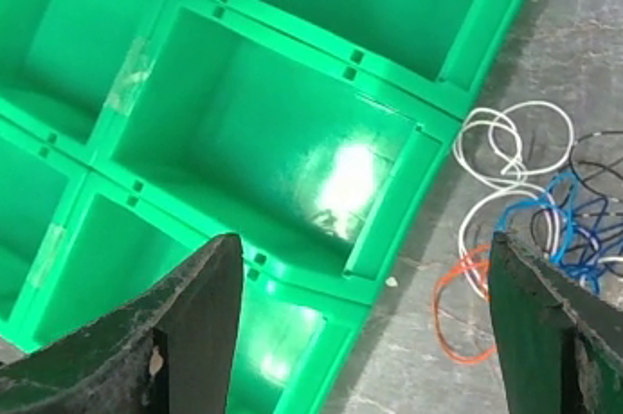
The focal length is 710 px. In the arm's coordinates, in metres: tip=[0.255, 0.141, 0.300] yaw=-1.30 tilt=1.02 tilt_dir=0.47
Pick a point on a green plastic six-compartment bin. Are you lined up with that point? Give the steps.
Green plastic six-compartment bin: at (261, 71)
Where the gripper would land, going straight down: (509, 242)
Gap right in the picture ≈ -0.161 m
Gap up in the picture ≈ 0.116 m
Picture right, in the arm's axes = (cos(yaw), sin(yaw)) = (cos(-1.30), sin(-1.30)) = (0.267, -0.964)
Picture up, in the arm's axes = (-sin(yaw), cos(yaw)) = (0.964, 0.267)
Move = gap right × picture right + gap up × picture up = -0.161 × (0.267, -0.964) + 0.116 × (0.964, 0.267) = (0.069, 0.186) m
Target = tip + move = (0.255, 0.141) + (0.069, 0.186) = (0.324, 0.327) m
Length of the move = √(0.069² + 0.186²) = 0.198 m
Lined up (within 0.02 m)? 0.198 ≥ 0.02, so no
